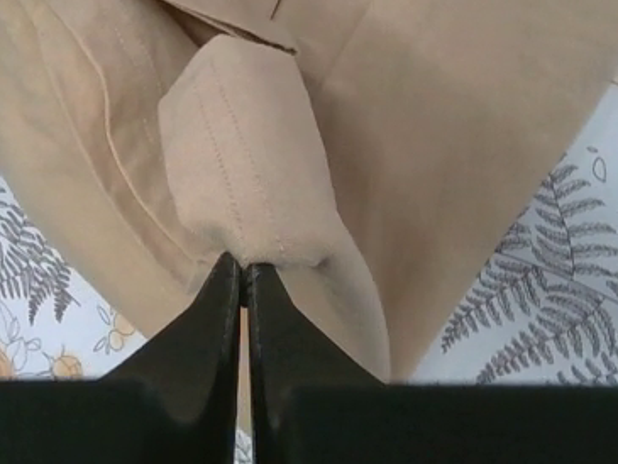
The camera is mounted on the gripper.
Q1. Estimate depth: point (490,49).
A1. ~24.6cm

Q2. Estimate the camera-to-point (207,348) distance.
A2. ~9.1cm

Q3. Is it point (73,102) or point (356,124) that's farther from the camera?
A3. point (356,124)

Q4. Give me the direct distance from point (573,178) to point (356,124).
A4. ~8.1cm

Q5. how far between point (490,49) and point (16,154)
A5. ~17.5cm

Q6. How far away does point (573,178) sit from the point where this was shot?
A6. ~23.8cm

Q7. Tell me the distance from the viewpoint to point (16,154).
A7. ~22.3cm

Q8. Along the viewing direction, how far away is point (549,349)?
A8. ~24.3cm

